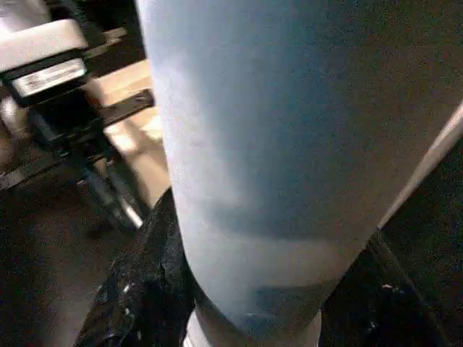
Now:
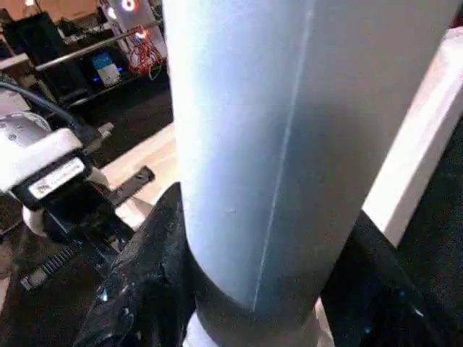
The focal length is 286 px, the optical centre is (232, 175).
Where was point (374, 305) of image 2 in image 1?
on the gripper
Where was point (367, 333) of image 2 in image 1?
on the gripper
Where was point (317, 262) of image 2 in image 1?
on the gripper
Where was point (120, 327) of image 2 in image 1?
on the gripper
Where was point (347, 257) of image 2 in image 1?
on the gripper
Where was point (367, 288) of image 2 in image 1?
on the gripper
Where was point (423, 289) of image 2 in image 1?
on the gripper
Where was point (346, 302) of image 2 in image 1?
on the gripper
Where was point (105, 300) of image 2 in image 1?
on the gripper
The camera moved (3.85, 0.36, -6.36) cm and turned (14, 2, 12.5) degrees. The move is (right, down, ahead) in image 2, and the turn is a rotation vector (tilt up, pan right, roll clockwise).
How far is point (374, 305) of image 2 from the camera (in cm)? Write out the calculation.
Match in image 1: it moves with the camera, so can't triangulate
Estimated depth ≈ 6.4 cm
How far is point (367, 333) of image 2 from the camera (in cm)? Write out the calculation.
Match in image 1: it moves with the camera, so can't triangulate
Estimated depth ≈ 6.5 cm
